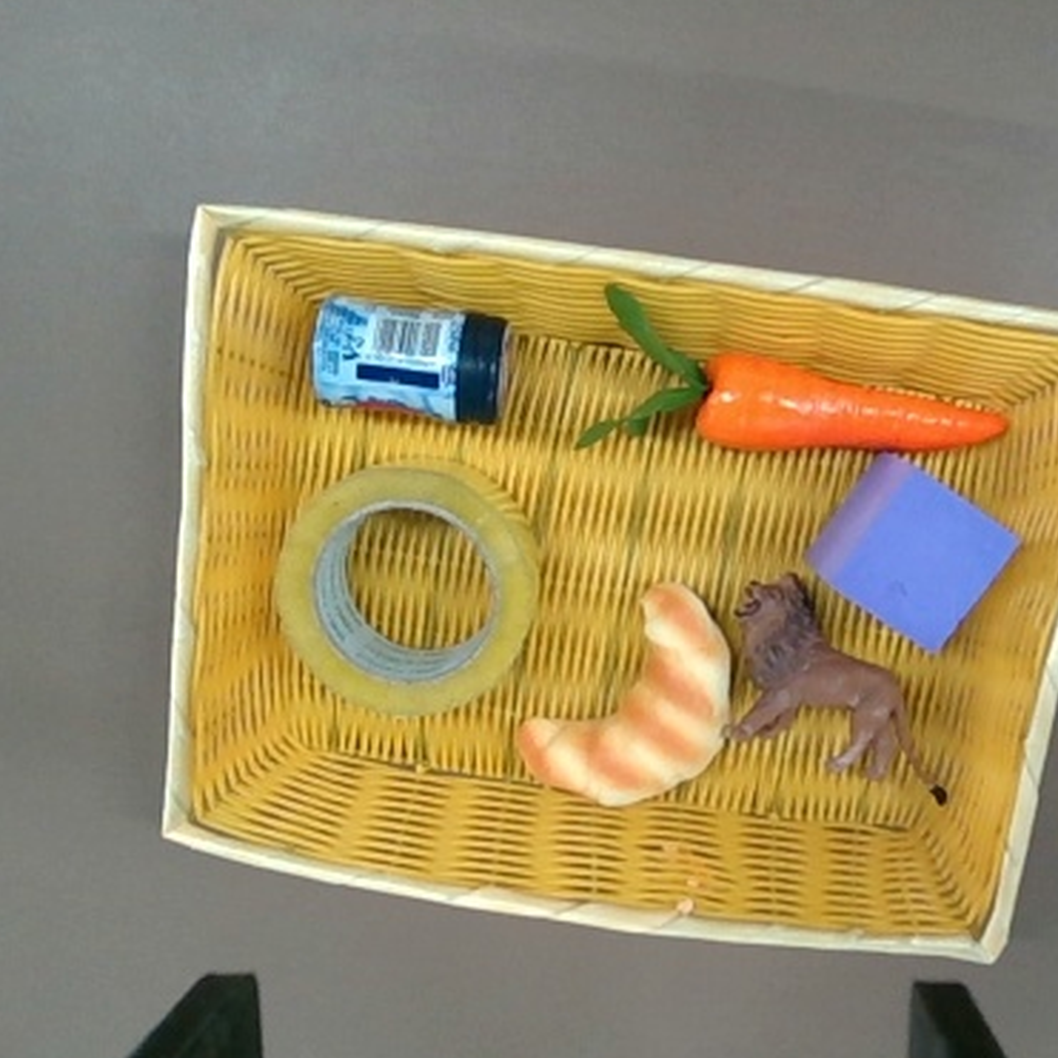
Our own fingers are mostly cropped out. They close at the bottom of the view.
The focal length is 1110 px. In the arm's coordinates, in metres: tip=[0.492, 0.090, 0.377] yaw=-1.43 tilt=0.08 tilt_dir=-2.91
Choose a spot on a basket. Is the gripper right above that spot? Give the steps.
Basket: pixel (771, 851)
Where the gripper would land: (632, 574)
Offset right in the image ≈ 0.066 m
Offset up in the image ≈ -0.136 m
Image right, in the arm's axes = (cos(yaw), sin(yaw)) = (cos(-1.43), sin(-1.43)) = (0.140, -0.990)
Image up, in the arm's axes = (-sin(yaw), cos(yaw)) = (0.990, 0.140)
Move = offset right · image right + offset up · image up = 0.066 · (0.140, -0.990) + (-0.136) · (0.990, 0.140) = (-0.125, -0.084) m
Goal = tip + move = (0.492, 0.090) + (-0.125, -0.084) = (0.367, 0.006) m
Length of the move = √((-0.125)² + (-0.084)²) = 0.151 m
Lined up (within 0.02 m)? 0.151 ≥ 0.02, so no
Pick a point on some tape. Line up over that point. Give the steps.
Tape: pixel (397, 680)
Where the gripper would land: (632, 574)
Offset right in the image ≈ -0.105 m
Offset up in the image ≈ -0.039 m
Image right, in the arm's axes = (cos(yaw), sin(yaw)) = (cos(-1.43), sin(-1.43)) = (0.140, -0.990)
Image up, in the arm's axes = (-sin(yaw), cos(yaw)) = (0.990, 0.140)
Move = offset right · image right + offset up · image up = -0.105 · (0.140, -0.990) + (-0.039) · (0.990, 0.140) = (-0.053, 0.098) m
Goal = tip + move = (0.492, 0.090) + (-0.053, 0.098) = (0.439, 0.188) m
Length of the move = √((-0.053)² + 0.098²) = 0.111 m
Already lined up (within 0.02 m)? 0.111 ≥ 0.02, so no
